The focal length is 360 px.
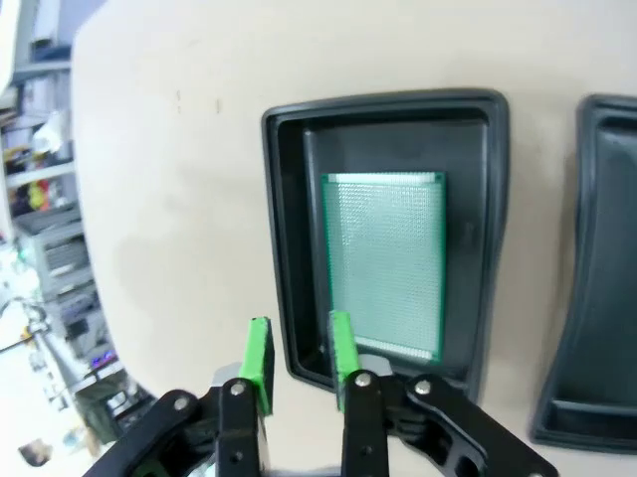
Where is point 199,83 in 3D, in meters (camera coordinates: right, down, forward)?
(-0.101, -0.136, 0.270)

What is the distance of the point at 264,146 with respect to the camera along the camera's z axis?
208mm

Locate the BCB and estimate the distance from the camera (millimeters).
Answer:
(383, 262), 223 millimeters

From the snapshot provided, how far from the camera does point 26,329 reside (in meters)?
1.753

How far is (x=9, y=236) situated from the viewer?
1.353 meters

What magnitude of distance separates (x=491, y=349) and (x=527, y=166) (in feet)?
0.362

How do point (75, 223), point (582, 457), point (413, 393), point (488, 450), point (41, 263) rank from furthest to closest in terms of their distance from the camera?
point (75, 223) → point (41, 263) → point (582, 457) → point (413, 393) → point (488, 450)

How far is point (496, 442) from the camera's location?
7.6cm

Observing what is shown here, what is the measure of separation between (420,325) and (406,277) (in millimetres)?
33

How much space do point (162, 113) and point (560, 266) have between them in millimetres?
344

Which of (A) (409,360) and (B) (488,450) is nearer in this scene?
(B) (488,450)

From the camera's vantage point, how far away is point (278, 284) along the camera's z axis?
0.768ft

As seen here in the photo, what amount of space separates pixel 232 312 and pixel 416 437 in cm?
25.3

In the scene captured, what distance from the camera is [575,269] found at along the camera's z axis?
0.439 ft

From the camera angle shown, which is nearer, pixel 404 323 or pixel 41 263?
pixel 404 323

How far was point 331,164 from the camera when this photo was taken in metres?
0.222

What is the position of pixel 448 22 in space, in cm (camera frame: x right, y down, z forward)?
(6.8, -11.9, 15.8)

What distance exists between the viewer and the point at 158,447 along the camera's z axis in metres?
0.080
